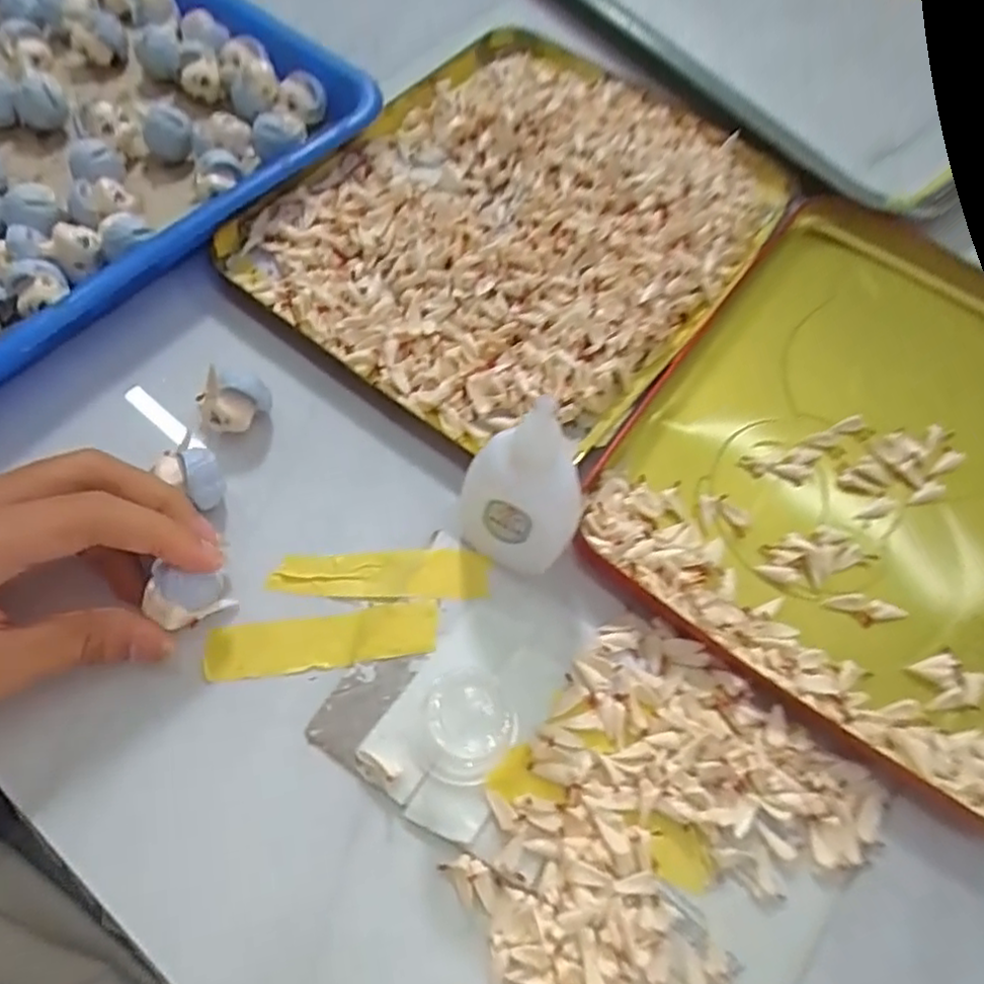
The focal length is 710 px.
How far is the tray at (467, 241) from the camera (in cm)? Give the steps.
Edges: (269, 197), (606, 443)
Actual size ≈ 20.4 cm
Apparent size = √((606 − 269)² + (443 − 197)²) = 417 px
Depth = focal length × actual size / apparent size = 710 × 20.4 / 417 = 34.7 cm
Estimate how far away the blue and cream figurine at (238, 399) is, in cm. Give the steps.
Edges: (195, 399), (271, 399)
Actual size ≈ 3.1 cm
Apparent size = 271 − 195 = 76 px
Depth = focal length × actual size / apparent size = 710 × 3.1 / 76 = 29.0 cm
